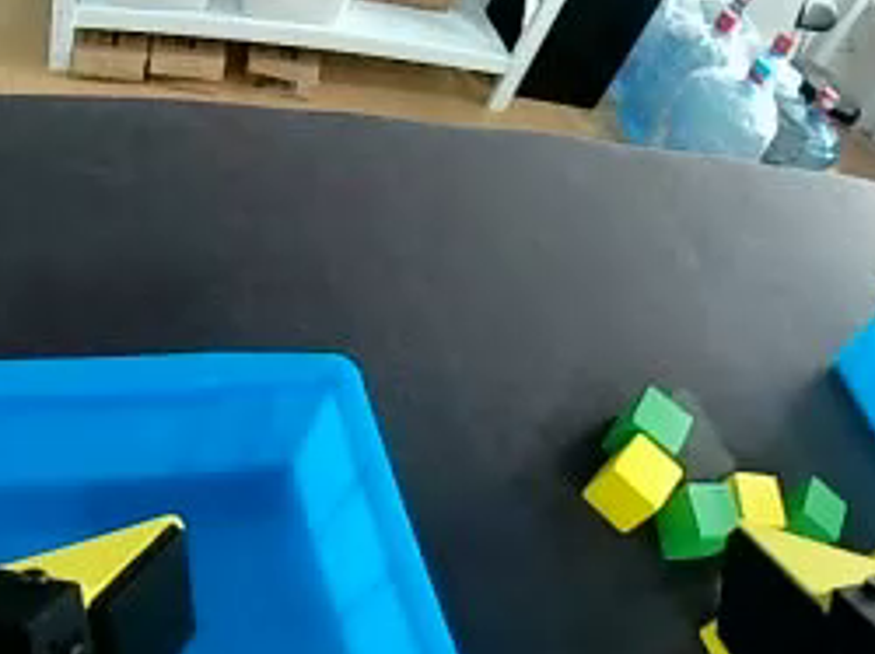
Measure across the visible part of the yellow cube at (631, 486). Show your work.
Real size ≈ 4.3 cm
Edges: (603, 515), (668, 451)
Apparent size = √((668 - 603)² + (515 - 451)²) = 91 px
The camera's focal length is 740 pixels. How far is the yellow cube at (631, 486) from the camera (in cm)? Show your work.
Depth = focal length · real size / apparent size = 740 · 4.3 / 91 = 35.0 cm
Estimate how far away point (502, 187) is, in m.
0.47
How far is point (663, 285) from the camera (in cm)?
47.4
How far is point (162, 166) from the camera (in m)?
0.37
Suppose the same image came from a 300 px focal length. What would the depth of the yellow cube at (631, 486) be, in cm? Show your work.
Depth = focal length · real size / apparent size = 300 · 4.3 / 91 = 14.2 cm
